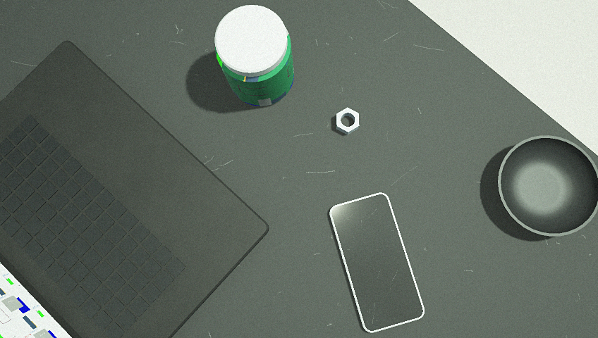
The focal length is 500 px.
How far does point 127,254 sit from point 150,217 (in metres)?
0.048

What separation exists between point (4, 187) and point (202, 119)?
0.786ft

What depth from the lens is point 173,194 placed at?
56.8cm

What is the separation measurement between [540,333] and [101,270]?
488 millimetres

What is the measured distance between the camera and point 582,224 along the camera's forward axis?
0.531 metres

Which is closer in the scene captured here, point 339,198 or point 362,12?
point 339,198

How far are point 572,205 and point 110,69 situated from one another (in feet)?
1.853

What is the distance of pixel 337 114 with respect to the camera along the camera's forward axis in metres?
0.578

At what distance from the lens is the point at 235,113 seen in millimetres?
596

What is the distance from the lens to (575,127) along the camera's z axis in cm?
133.5

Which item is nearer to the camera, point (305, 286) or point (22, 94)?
point (305, 286)

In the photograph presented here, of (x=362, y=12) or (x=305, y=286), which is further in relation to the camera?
(x=362, y=12)

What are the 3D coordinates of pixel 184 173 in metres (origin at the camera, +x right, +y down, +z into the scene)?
(-0.132, 0.005, 0.572)

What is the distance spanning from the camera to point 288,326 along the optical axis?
1.805ft

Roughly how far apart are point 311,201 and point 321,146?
0.217 feet

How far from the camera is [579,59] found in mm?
1368

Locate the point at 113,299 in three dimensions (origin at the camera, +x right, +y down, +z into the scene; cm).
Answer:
(-20.5, 14.4, 54.9)

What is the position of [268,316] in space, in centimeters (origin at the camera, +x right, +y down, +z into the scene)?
(-3.4, 16.4, 55.3)

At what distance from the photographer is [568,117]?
4.398 ft

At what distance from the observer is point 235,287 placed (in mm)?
559

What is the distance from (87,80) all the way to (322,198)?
0.315 meters
